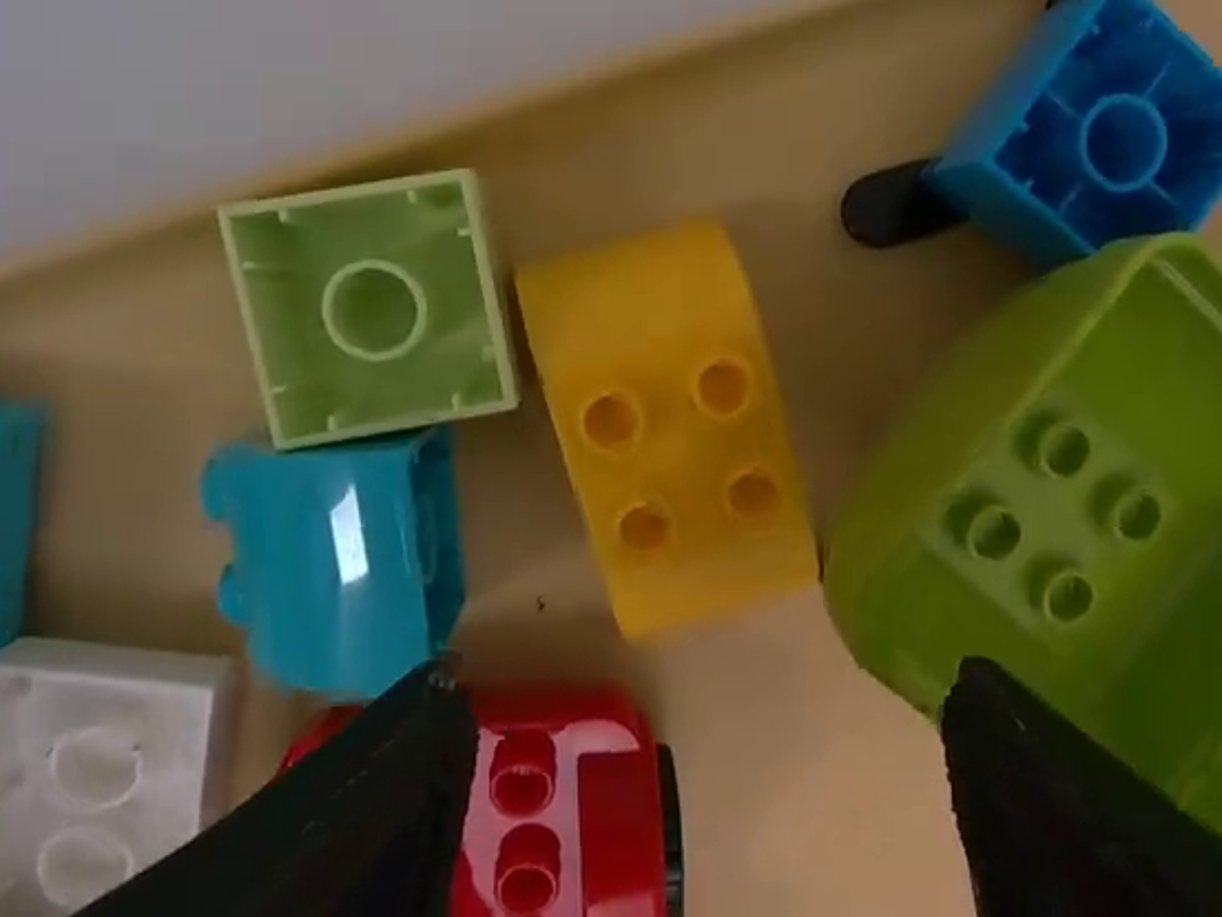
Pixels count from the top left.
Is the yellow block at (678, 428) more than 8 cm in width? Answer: No
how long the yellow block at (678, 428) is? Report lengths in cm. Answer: 5.9
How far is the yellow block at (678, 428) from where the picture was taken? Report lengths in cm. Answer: 12.4
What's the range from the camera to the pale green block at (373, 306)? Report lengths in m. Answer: 0.119
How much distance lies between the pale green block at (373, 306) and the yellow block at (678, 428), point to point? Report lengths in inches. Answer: 1.8
